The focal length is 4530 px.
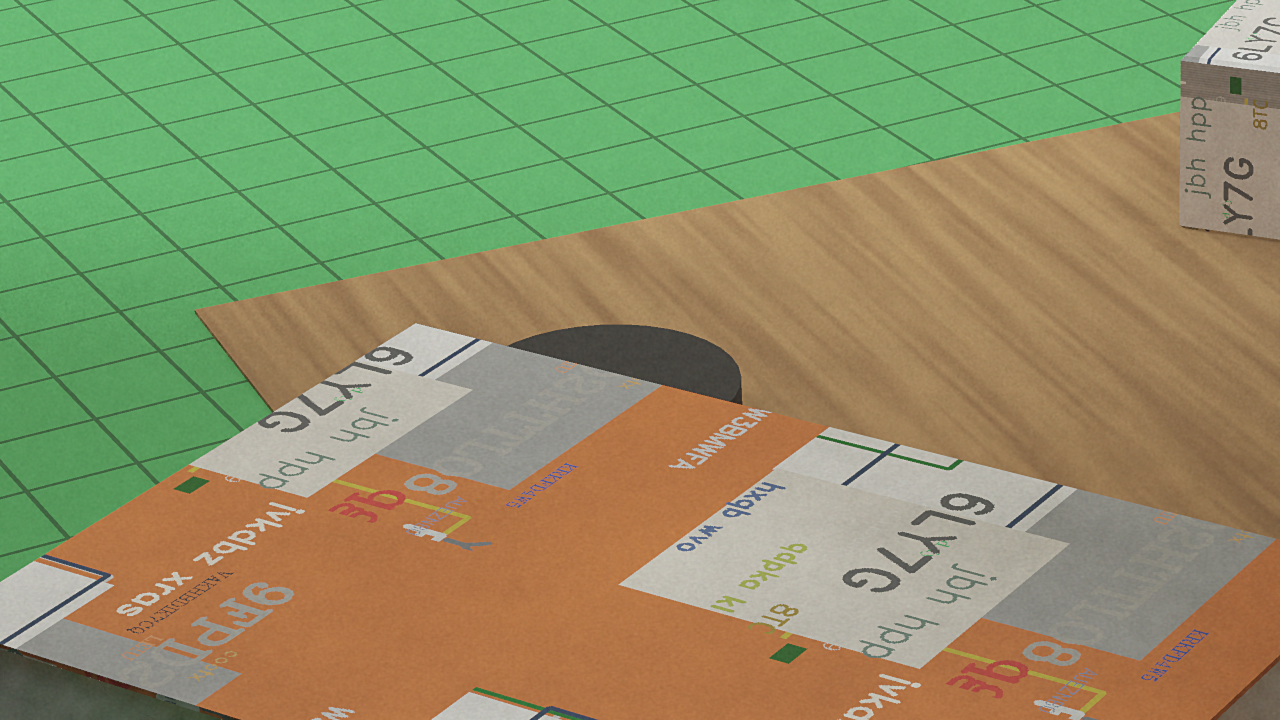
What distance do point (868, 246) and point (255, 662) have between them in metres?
0.250

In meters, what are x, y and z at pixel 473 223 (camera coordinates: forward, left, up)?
(0.930, 0.034, 0.028)

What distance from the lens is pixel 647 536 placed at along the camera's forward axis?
725mm

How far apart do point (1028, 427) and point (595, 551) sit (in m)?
0.137

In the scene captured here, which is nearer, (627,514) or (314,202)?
(627,514)

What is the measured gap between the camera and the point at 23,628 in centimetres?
70.6

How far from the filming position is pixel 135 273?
91.5cm

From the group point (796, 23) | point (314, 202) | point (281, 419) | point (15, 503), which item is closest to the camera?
point (281, 419)

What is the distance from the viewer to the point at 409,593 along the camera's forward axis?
71.1 centimetres

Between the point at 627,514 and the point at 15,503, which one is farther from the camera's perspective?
the point at 15,503

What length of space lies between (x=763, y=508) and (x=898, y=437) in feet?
0.336

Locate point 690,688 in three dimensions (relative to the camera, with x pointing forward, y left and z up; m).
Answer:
(0.680, -0.008, -0.049)

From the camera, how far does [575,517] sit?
73.2cm

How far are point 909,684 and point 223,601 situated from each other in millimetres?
111

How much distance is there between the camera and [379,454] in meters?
0.756

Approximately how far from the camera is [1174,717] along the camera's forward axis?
66.6cm

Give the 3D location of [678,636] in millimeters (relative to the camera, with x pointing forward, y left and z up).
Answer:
(694, -6, -42)

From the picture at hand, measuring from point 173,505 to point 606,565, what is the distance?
0.076 m

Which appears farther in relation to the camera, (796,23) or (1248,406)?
(796,23)

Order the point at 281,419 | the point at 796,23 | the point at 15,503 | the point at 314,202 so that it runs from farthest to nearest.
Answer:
the point at 796,23 → the point at 314,202 → the point at 15,503 → the point at 281,419

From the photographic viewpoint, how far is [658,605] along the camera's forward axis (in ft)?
2.309

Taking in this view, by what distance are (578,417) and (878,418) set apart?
91mm

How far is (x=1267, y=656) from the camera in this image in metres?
0.681
